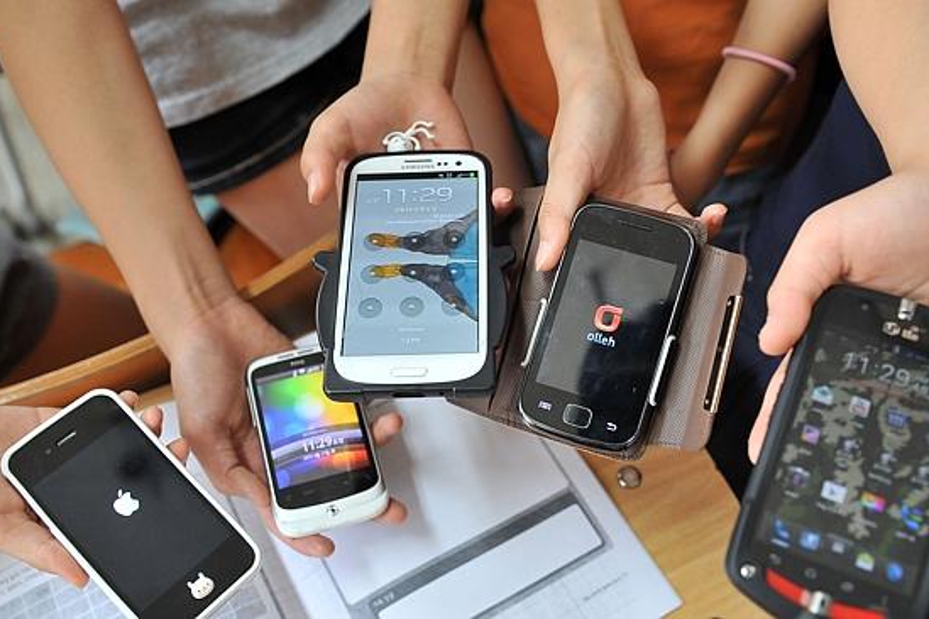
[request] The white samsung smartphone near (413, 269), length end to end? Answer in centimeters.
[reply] 12.4 cm
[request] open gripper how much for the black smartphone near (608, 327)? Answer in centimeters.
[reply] 7.0 cm
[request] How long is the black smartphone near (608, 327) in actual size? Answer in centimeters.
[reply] 12.3 cm
